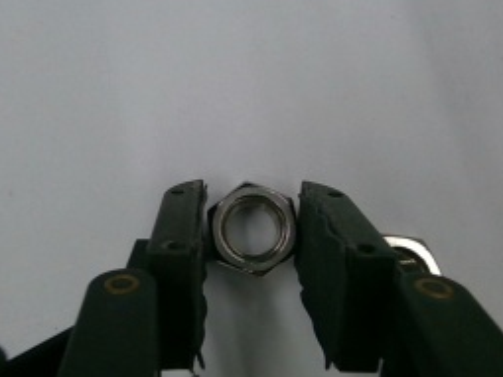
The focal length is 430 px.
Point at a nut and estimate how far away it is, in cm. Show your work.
Pixel: (251, 198)
Edge pixels: (252, 184), (252, 273)
Apparent size = 273 - 184 = 89 px
Physical size ≈ 2.0 cm
Distance from the camera = focal length · physical size / apparent size = 430 · 2.0 / 89 = 9.7 cm
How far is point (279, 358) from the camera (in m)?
0.107
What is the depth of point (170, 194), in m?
0.088
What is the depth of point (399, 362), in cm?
6.9
